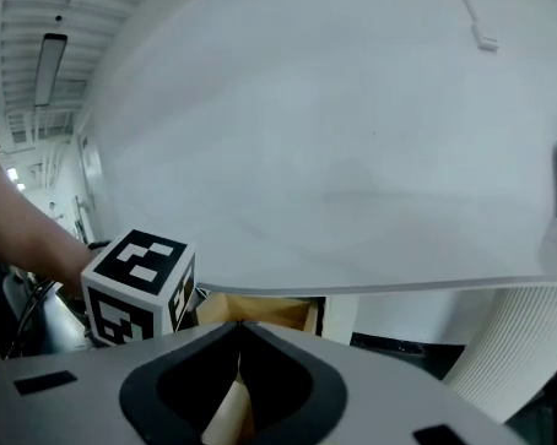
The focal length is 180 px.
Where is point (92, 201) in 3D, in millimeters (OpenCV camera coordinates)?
(-2291, -277, 1612)

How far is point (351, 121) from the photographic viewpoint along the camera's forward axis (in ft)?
1.96

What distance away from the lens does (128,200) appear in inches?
49.12

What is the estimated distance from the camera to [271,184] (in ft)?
2.54

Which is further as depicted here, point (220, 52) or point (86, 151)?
point (86, 151)

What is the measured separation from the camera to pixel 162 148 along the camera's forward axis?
0.94m

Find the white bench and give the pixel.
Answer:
(389, 255)

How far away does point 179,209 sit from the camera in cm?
102.7

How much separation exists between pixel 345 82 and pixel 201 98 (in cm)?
64.0

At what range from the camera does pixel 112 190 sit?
132.1 cm

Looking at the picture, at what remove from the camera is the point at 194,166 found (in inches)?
34.99

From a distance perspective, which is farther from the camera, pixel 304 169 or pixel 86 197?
pixel 86 197

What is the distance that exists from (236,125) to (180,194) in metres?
0.53

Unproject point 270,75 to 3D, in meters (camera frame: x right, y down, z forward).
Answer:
(-0.010, -0.580, 0.626)

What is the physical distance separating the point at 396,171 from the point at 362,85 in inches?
12.29

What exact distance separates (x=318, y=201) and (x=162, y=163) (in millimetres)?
935

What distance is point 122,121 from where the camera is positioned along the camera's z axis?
3.304 feet

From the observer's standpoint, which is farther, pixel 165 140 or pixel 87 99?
pixel 87 99
